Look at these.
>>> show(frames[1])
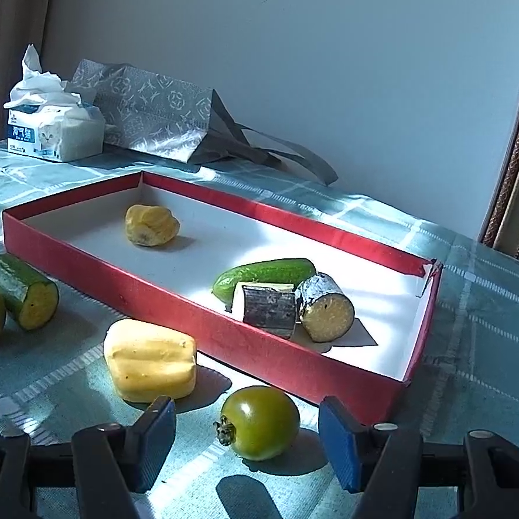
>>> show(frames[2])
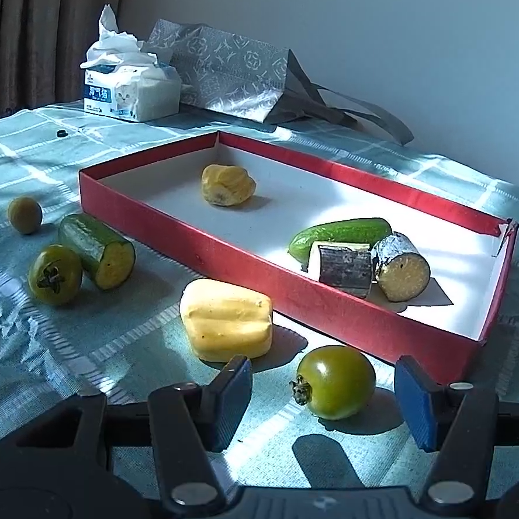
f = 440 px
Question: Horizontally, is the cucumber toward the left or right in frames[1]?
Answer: left

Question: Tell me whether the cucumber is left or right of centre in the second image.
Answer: left

